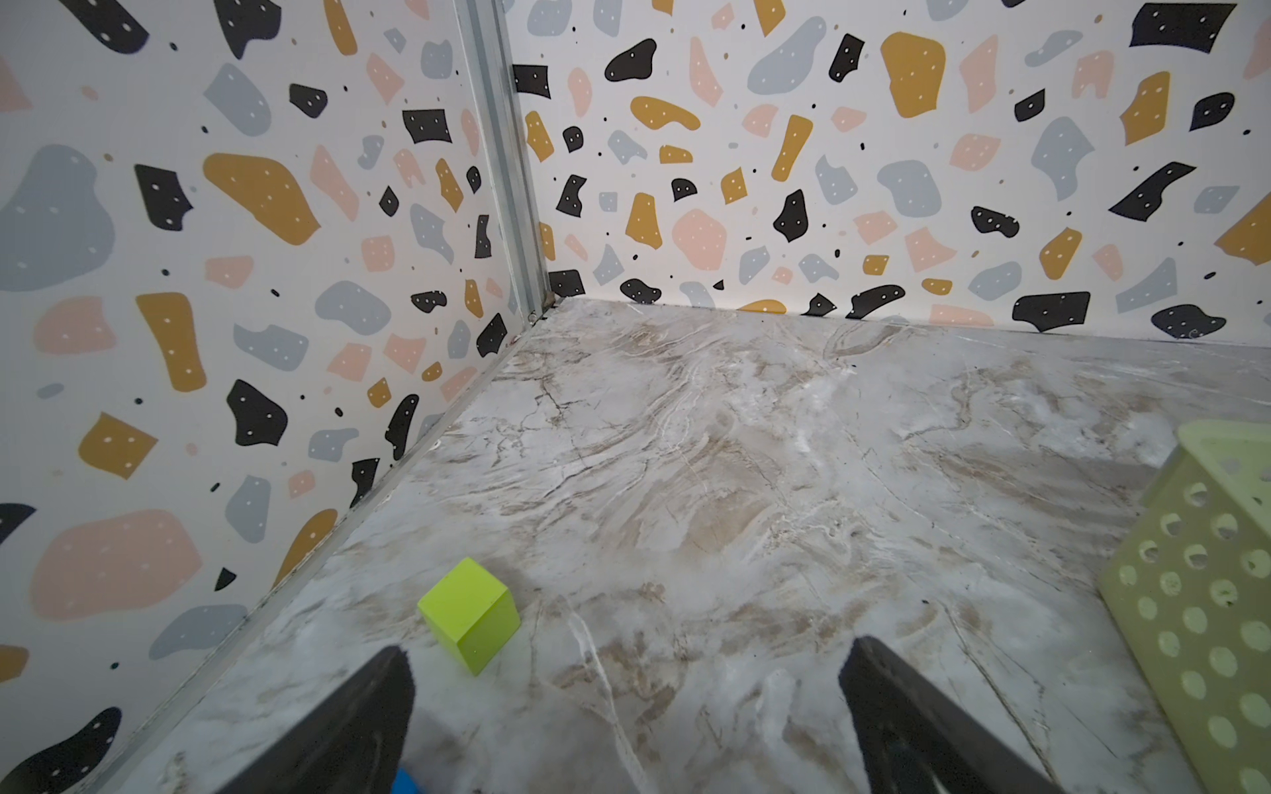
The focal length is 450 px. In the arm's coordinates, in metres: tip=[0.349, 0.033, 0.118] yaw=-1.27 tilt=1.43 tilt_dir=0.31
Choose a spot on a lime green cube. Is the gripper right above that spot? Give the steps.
Lime green cube: pixel (470, 615)
Spot straight below the gripper: below the picture
Offset right in the picture: about -0.072 m
Offset up in the picture: about 0.065 m
Picture right, in the arm's axes = (cos(yaw), sin(yaw)) = (cos(-1.27), sin(-1.27)) = (0.296, -0.955)
Picture up, in the arm's axes = (-sin(yaw), cos(yaw)) = (0.955, 0.296)
Move = offset right * picture right + offset up * picture up = -0.072 * (0.296, -0.955) + 0.065 * (0.955, 0.296) = (0.041, 0.088) m
Goal = tip + move = (0.349, 0.033) + (0.041, 0.088) = (0.390, 0.121) m
Length of the move = sqrt(0.041^2 + 0.088^2) = 0.097 m
Lined up (within 0.02 m)? 0.097 >= 0.02, so no
